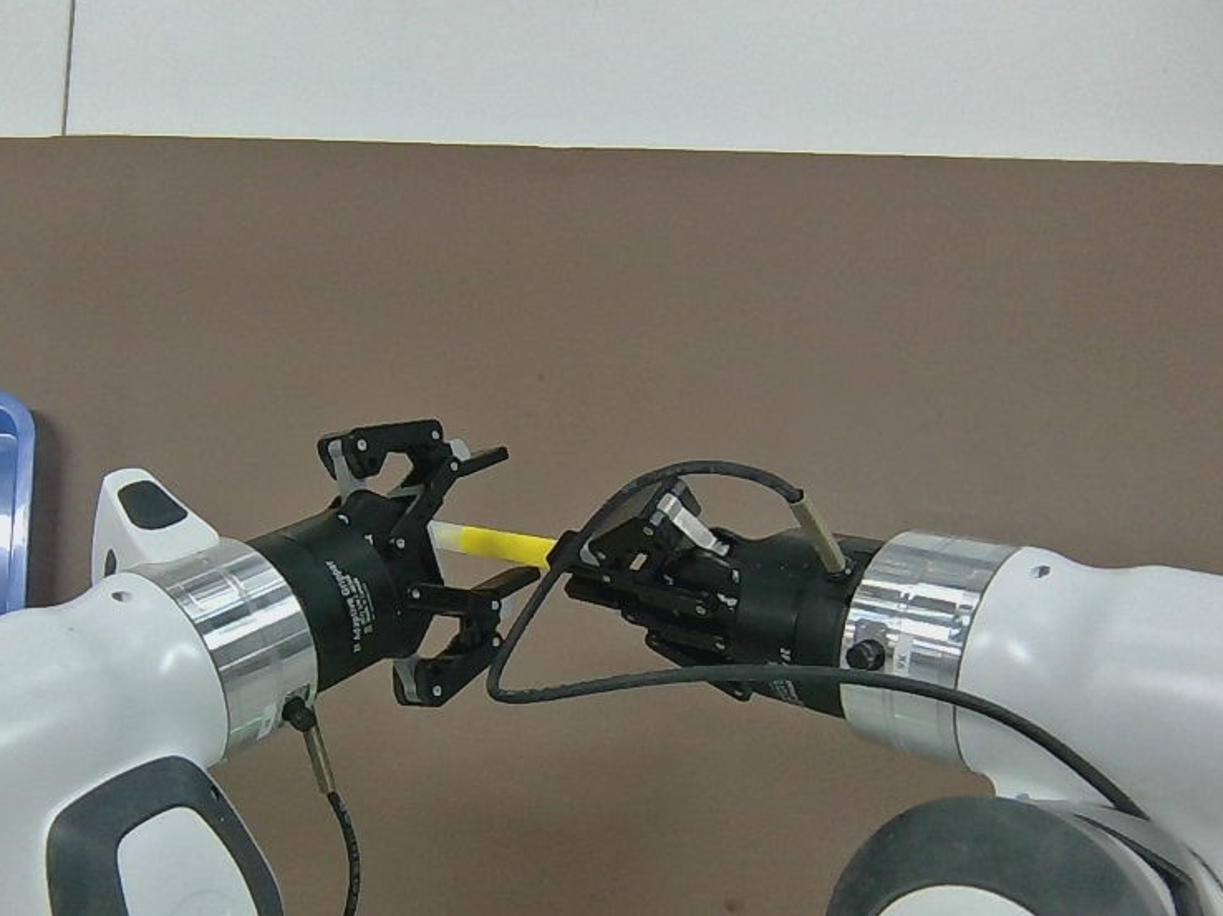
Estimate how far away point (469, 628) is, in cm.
60.2
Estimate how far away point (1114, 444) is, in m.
0.896
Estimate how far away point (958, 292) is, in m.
0.925
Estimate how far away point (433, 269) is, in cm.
92.4
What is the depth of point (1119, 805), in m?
0.388
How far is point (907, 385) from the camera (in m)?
0.906
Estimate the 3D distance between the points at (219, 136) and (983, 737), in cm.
79.5
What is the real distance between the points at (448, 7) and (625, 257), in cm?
26.3
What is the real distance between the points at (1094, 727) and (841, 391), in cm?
57.4
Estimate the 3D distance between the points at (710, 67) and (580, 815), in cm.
62.1
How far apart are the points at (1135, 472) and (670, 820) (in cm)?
45.9
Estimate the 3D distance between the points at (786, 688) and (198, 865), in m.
0.241
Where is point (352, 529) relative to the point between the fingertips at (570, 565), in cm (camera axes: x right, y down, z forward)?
-10.2, -1.5, -7.2
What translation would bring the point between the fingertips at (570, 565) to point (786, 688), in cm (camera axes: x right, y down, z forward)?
8.6, 5.3, -12.0
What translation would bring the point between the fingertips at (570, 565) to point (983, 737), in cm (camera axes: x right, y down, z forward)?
14.1, 6.5, -18.7
